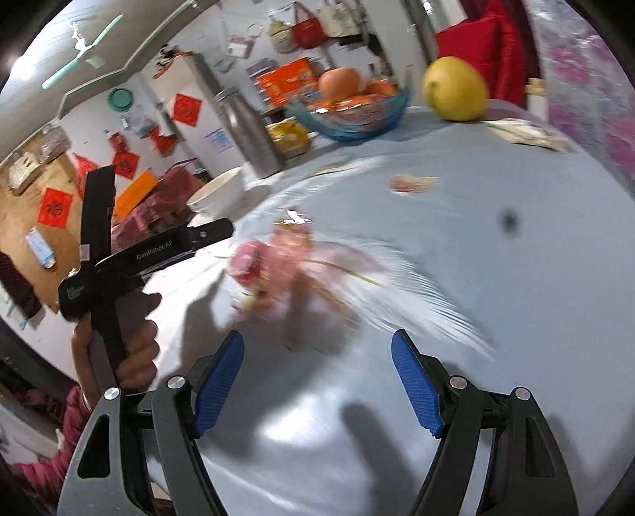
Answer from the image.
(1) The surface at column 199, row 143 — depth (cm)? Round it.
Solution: 214
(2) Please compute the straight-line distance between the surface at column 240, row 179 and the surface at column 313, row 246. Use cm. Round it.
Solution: 23
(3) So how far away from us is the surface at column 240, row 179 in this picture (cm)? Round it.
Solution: 39
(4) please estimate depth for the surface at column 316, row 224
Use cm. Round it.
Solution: 28
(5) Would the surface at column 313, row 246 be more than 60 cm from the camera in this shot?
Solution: No
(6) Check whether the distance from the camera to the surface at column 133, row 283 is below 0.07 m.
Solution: No
